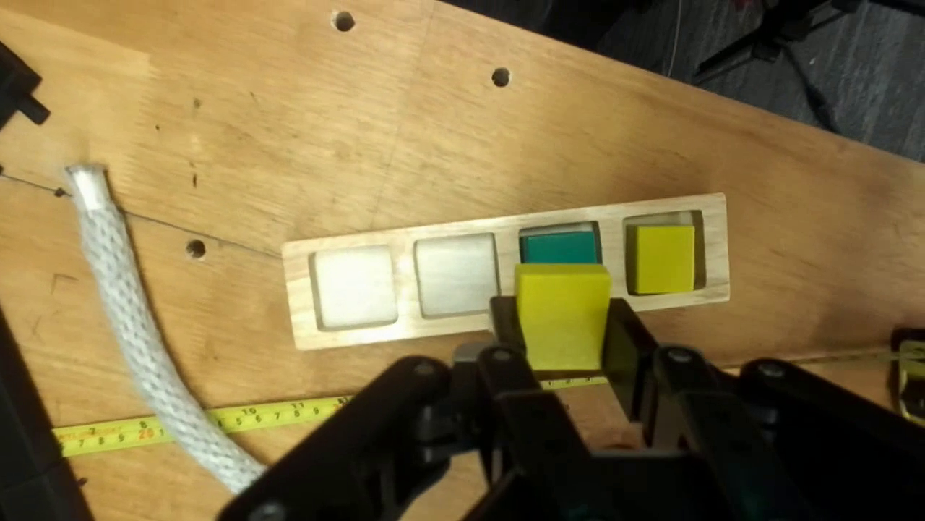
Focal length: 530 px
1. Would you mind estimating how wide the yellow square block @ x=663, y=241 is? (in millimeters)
about 28 millimeters
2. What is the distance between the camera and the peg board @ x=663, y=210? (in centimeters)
about 25.3 centimeters
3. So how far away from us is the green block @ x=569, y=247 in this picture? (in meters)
about 0.239 meters
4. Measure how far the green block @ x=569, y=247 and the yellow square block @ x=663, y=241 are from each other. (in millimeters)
about 47 millimeters
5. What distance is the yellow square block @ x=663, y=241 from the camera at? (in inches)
about 9.8 inches
